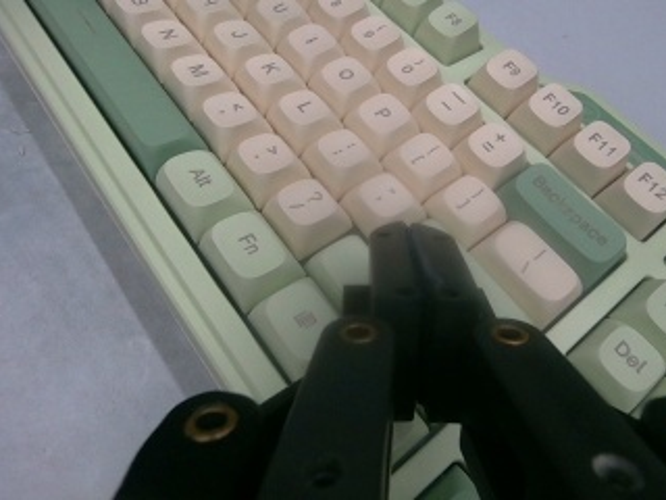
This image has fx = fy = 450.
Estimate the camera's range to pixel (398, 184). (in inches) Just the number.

4.9

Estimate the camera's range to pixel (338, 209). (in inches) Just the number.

4.7

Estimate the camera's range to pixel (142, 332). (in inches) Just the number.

5.0

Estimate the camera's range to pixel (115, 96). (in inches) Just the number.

5.2

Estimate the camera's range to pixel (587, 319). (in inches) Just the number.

4.4

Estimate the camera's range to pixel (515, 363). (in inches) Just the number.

2.5

